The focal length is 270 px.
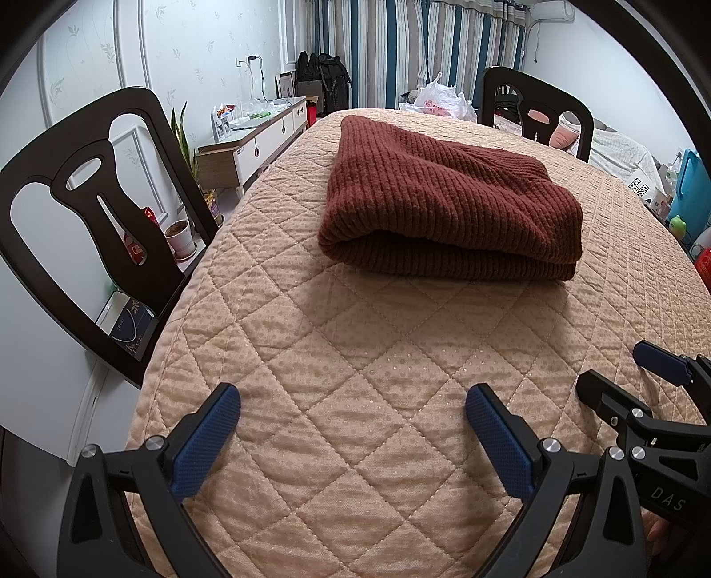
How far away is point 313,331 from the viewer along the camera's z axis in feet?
0.443

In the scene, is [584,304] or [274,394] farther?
[584,304]

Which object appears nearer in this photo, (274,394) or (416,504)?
(416,504)

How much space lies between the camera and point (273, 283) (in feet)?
0.504

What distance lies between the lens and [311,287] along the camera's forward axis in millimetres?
152

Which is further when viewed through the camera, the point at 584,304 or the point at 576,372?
the point at 584,304

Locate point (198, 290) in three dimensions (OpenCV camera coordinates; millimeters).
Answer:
(-94, -9, 150)

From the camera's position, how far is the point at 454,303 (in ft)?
0.483

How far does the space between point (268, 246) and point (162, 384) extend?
0.109 m

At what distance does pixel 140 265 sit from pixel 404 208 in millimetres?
465

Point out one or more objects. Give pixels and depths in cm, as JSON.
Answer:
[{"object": "quilted tan worktop", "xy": [356, 356], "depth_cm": 12.7}, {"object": "quilted table cover", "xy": [356, 400], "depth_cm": 11.4}, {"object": "rust-brown ribbed knit sweater", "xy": [449, 200], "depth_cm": 12.5}]

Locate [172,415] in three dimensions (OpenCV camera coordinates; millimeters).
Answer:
(-86, 53, 103)

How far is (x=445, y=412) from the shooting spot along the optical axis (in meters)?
0.110

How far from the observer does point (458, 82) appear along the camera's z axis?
2.728 meters

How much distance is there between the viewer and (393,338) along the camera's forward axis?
134 mm

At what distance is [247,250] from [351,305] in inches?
3.30

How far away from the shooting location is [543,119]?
48.5 centimetres

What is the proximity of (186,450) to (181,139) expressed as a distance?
1.573 metres
